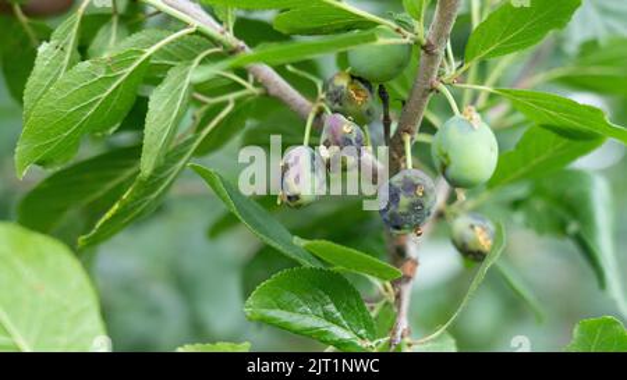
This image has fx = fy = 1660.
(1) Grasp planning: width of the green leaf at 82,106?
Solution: 3 centimeters
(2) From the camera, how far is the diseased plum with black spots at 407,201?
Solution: 63 centimeters
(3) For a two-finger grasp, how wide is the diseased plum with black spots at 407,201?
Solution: 2 centimeters
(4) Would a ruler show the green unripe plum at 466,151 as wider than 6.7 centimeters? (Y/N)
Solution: N
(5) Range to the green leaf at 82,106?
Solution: 66 centimeters
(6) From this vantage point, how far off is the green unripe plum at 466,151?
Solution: 62 centimeters
